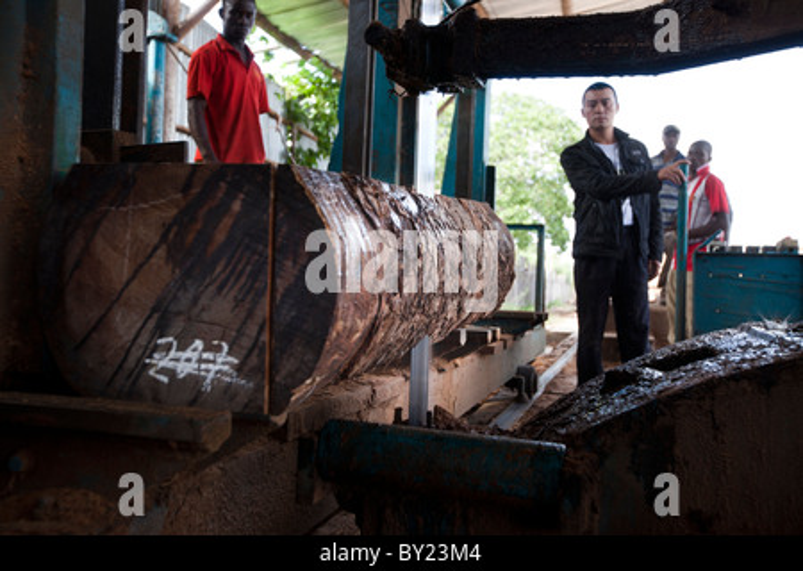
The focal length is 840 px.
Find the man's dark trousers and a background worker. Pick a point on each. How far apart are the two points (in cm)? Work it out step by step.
Man's dark trousers: at (625, 304), depth ~ 463.2 cm
Background worker: at (614, 232), depth ~ 448.5 cm
Gap in the image plane ~ 39.5 cm
Depth gap = 463.2 - 448.5 = 14.7 cm
Distance = sqrt(gap in the image plane**2 + depth gap**2) = sqrt(39.5**2 + 14.7**2) = 42.1 cm
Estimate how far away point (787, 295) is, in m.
5.594
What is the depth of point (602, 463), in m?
2.618
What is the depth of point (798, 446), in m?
2.519
